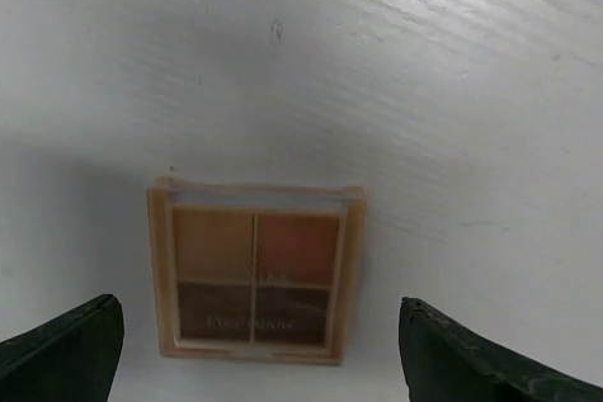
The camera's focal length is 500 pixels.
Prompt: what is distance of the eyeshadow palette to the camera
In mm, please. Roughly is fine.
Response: 166 millimetres.

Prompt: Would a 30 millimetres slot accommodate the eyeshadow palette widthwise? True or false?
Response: False.

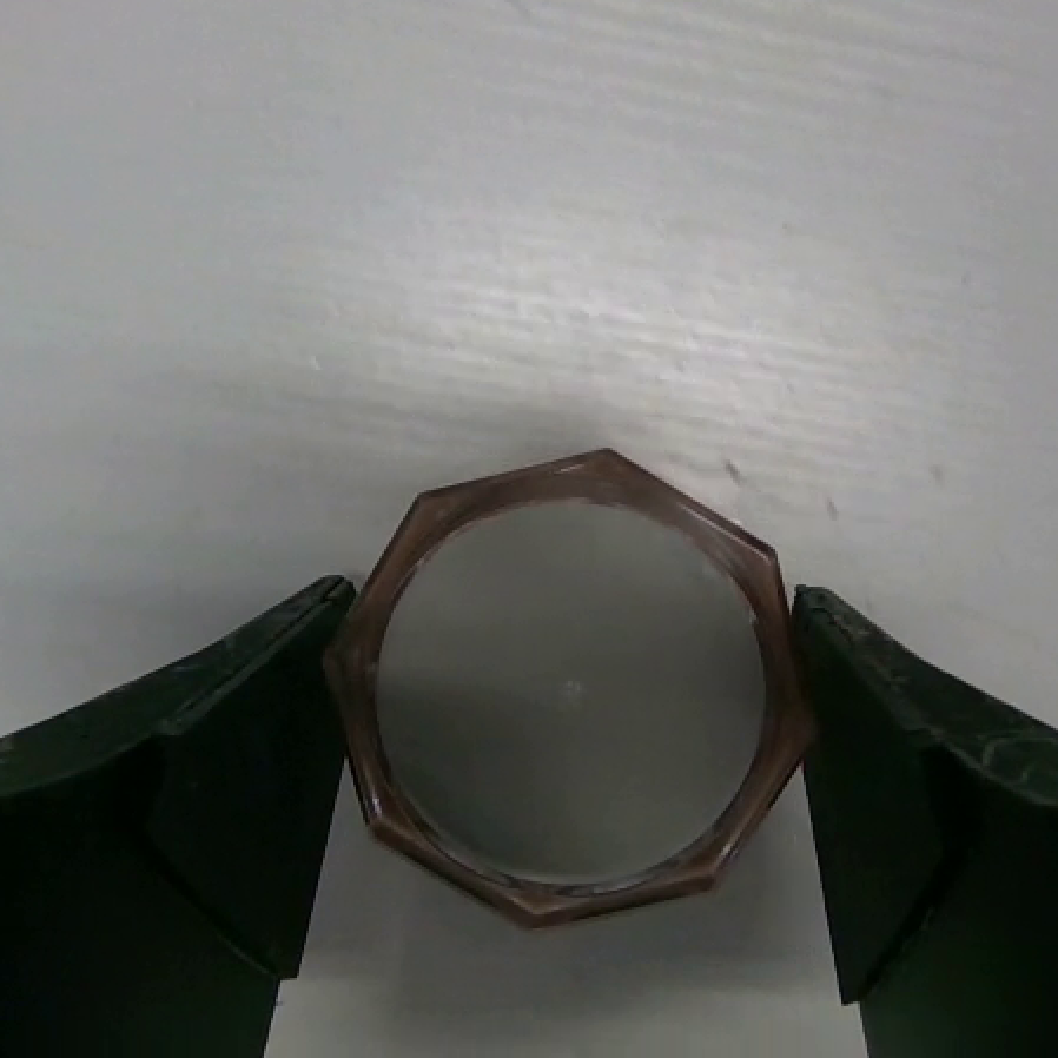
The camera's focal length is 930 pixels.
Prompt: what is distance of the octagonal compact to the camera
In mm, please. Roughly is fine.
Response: 126 millimetres.

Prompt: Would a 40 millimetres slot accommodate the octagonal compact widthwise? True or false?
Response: False.

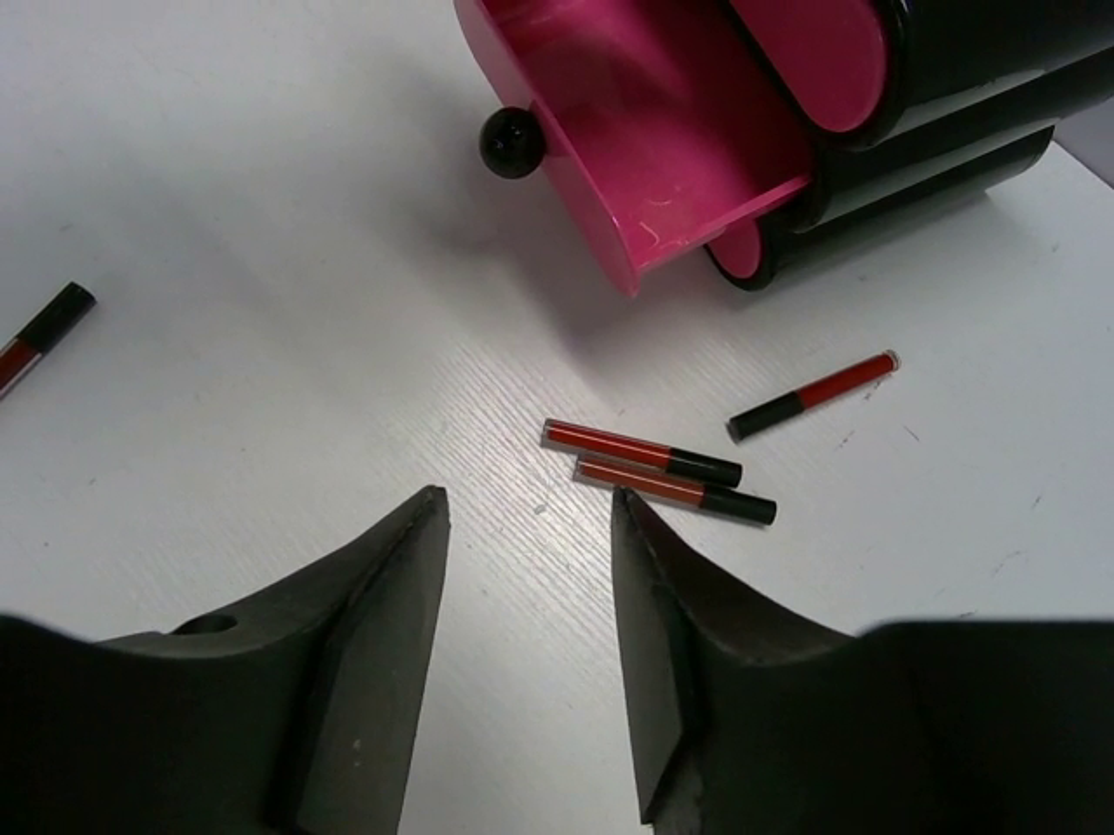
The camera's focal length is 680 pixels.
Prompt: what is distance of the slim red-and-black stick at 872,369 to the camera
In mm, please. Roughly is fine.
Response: 377 millimetres.

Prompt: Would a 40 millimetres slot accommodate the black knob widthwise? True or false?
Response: True.

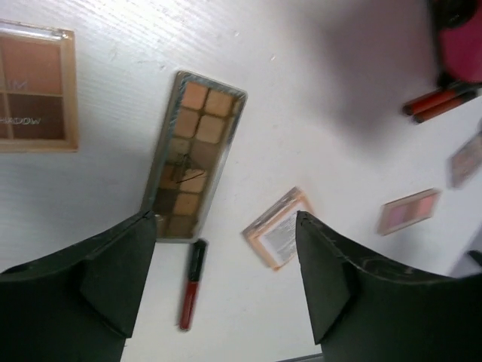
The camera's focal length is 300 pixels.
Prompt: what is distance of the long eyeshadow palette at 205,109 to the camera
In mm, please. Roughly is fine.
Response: 209 millimetres.

